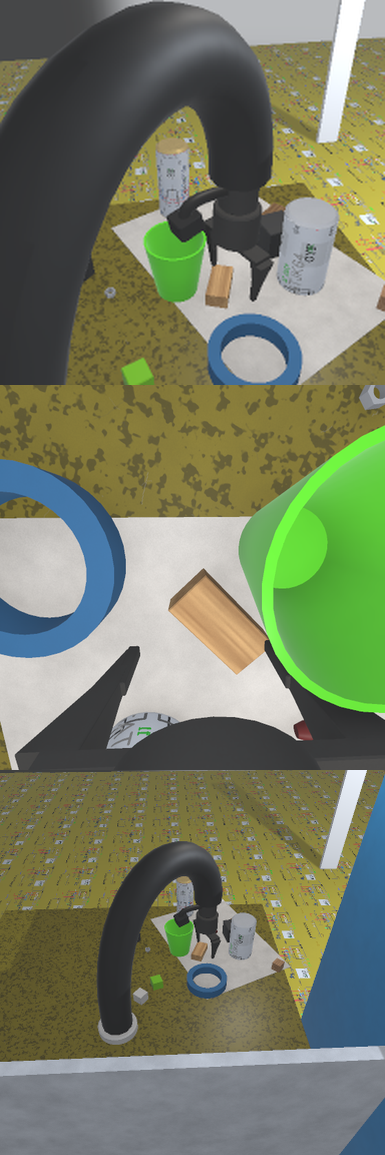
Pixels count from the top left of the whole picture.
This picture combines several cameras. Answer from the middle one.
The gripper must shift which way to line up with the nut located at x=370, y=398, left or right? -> right
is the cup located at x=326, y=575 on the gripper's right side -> Yes.
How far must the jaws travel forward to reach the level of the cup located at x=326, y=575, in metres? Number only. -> 0.010
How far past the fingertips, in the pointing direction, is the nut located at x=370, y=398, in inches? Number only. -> 0.7
